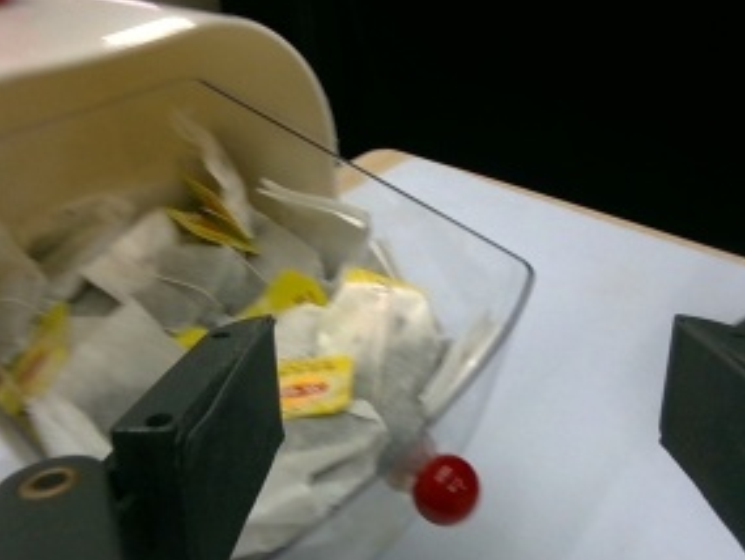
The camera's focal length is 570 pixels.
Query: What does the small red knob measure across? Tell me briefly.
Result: Roughly 16 mm.
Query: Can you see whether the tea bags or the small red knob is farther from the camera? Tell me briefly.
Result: the tea bags
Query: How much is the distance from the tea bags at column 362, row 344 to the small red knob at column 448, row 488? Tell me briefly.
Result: 51 mm or so.
